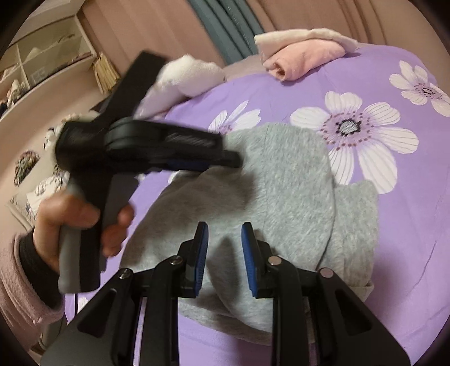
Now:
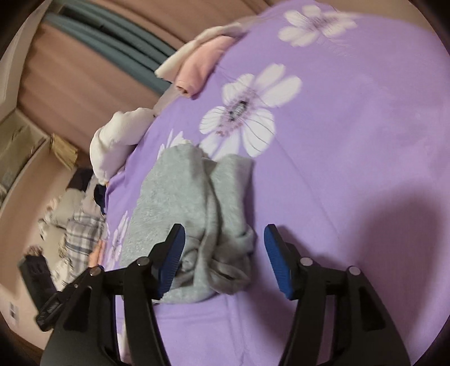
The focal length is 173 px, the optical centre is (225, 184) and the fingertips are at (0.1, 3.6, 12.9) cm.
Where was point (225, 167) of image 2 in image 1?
[365, 192]
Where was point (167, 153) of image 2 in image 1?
[283, 131]
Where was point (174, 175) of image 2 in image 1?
[293, 164]
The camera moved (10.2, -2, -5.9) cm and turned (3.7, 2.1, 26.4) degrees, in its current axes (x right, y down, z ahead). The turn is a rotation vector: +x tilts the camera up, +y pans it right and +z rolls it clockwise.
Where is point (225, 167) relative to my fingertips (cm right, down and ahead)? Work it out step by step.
Same point in image 1: (365, 192)
Lens distortion: too large to triangulate
Depth ≈ 17.2 cm
Right of the camera = (x - centre x) · depth / focal length = (225 - 225) · 17.2 / 173 = 0.0 cm
Down from the camera = (y - centre y) · depth / focal length = (167 - 184) · 17.2 / 173 = -1.7 cm
Offset = (right, down, depth) - fingertips = (0.0, -1.7, 17.2) - (0.1, 3.6, 12.9) = (-0.1, -5.3, 4.3) cm
Between the fingers? no
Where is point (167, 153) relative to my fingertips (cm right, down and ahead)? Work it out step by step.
Same point in image 1: (283, 131)
Lens distortion: small
With the camera's turn undone = (283, 131) rotated by (-3.7, -2.1, -26.4) degrees = (249, 125)
Disparity in x = 249 - 167 = 82 px
Pixels from centre = 249 - 225 = 24 px
Depth = (focal length · move right - pixels from centre · move ahead) / disparity = (173 · 10.2 - 24 · (-5.9)) / 82 = (1764.6 - (-141.6)) / 82 = 1906.2 / 82 = 23.2 cm
Right of the camera ≈ -8.2 cm
Down from the camera ≈ -4.4 cm
Offset = (right, down, depth) - fingertips = (-8.2, -4.4, 23.2) - (0.1, 3.6, 12.9) = (-8.3, -8.0, 10.3) cm
Between the fingers? no
